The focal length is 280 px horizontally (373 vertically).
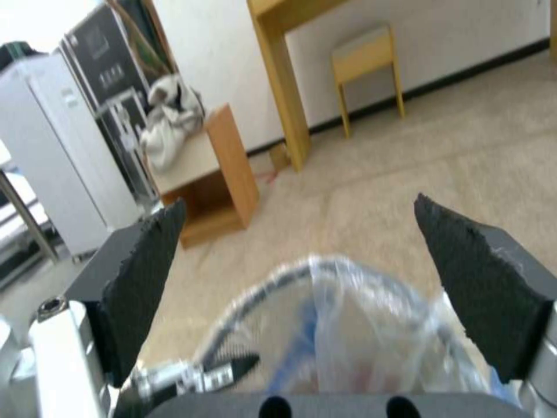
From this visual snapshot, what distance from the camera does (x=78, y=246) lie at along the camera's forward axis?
2.15 meters

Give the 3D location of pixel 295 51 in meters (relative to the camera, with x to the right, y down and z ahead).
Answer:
(0.112, -0.809, 1.929)

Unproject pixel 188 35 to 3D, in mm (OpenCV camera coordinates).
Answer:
(-679, -972, 2104)

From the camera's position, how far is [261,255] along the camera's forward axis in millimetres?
1234

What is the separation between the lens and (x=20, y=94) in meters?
1.72

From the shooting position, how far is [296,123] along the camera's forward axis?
5.804ft

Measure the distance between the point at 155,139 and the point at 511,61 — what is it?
1898 millimetres

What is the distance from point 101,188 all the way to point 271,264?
4.962 ft

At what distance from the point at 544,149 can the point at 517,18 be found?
896 millimetres

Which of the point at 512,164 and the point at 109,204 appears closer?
the point at 512,164

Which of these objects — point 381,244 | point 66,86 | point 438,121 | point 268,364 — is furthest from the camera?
point 66,86

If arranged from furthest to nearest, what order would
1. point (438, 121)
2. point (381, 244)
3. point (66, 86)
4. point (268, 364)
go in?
1. point (66, 86)
2. point (438, 121)
3. point (381, 244)
4. point (268, 364)

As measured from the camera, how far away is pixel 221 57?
2.08 meters

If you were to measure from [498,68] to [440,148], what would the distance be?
724mm

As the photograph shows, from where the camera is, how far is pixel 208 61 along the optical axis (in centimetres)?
212.3

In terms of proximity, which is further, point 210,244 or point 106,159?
point 106,159

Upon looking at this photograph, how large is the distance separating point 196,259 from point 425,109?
54.94 inches

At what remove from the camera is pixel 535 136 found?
102.2 centimetres

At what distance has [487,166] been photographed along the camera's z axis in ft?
3.32

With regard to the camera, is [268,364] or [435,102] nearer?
[268,364]

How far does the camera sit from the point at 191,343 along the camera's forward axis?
1.01m

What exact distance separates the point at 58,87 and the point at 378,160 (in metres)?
2.02

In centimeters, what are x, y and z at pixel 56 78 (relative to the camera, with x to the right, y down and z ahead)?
(-145.0, -63.7, 183.0)
